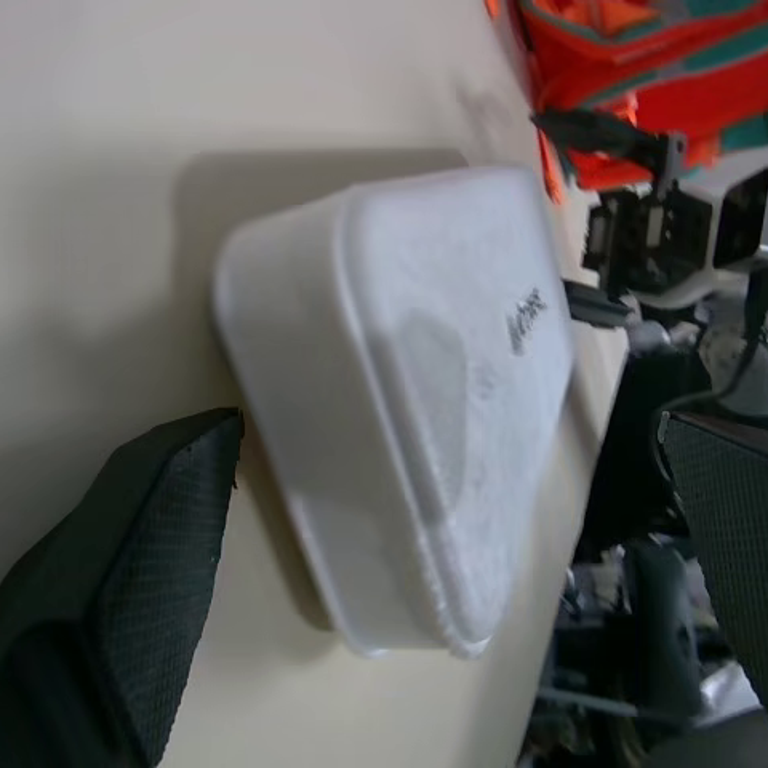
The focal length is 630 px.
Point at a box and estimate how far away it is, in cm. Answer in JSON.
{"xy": [421, 386], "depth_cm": 9.5}
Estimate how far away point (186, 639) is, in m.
0.076
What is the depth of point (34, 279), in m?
0.082
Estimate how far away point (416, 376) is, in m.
0.095
